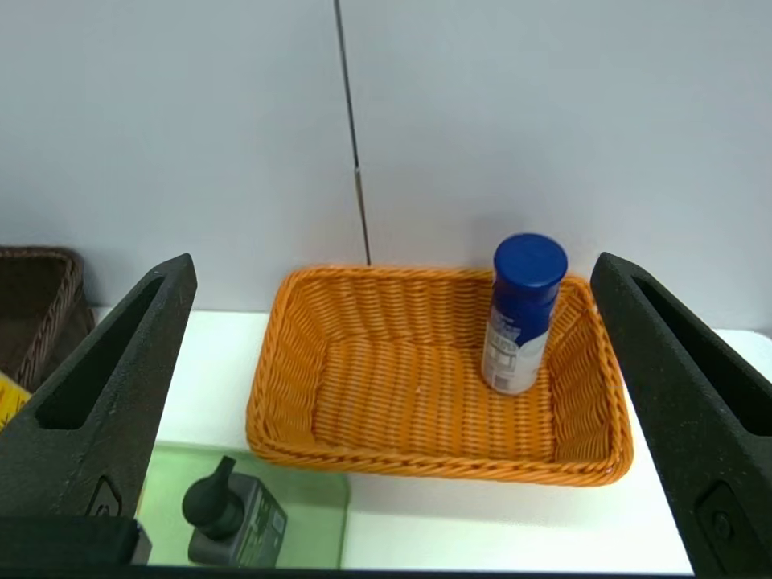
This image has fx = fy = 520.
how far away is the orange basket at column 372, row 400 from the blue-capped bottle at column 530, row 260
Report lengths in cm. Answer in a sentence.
Between the blue-capped bottle at column 530, row 260 and the orange basket at column 372, row 400, the distance is 21.9 cm.
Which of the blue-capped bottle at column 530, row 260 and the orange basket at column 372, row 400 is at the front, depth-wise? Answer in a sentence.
Of the blue-capped bottle at column 530, row 260 and the orange basket at column 372, row 400, the lower depth value goes to the blue-capped bottle.
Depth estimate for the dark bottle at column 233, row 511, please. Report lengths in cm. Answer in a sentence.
From where the picture was taken, the dark bottle at column 233, row 511 is about 34.4 cm away.
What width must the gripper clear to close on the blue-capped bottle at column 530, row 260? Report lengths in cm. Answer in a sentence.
The blue-capped bottle at column 530, row 260 is approximately 4.2 cm in width.
